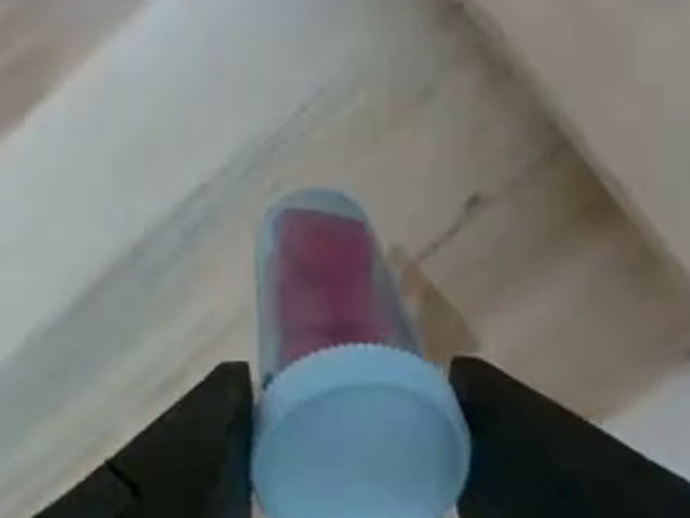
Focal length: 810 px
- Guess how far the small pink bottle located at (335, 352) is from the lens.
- About 91 millimetres
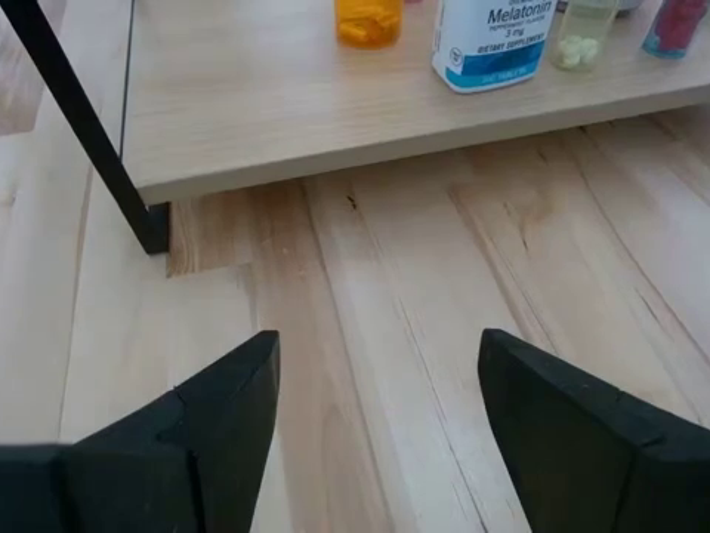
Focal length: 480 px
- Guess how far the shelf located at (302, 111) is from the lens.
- About 245 millimetres
